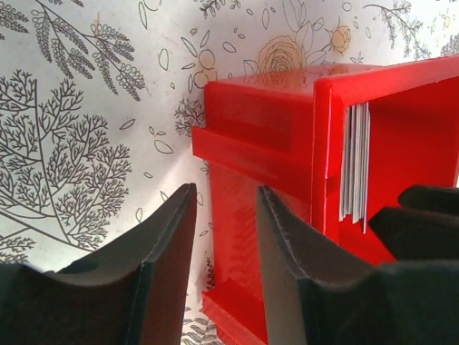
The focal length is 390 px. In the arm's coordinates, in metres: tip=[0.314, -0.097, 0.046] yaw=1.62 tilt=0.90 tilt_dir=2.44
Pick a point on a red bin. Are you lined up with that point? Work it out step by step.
Red bin: pixel (268, 142)
Where the gripper would land if it went straight down: (169, 165)
Gap right in the image ≈ 0.014 m
Gap up in the image ≈ 0.018 m
Image right, in the arm's axes = (cos(yaw), sin(yaw)) = (cos(1.62), sin(1.62)) = (-0.049, 0.999)
Image up, in the arm's axes = (-sin(yaw), cos(yaw)) = (-0.999, -0.049)
Move = gap right · image right + gap up · image up = 0.014 · (-0.049, 0.999) + 0.018 · (-0.999, -0.049) = (-0.019, 0.013) m
Goal = tip + move = (0.314, -0.097) + (-0.019, 0.013) = (0.295, -0.084) m
Length of the move = √((-0.019)² + 0.013²) = 0.023 m
Lined up (within 0.02 m)? 0.023 ≥ 0.02, so no
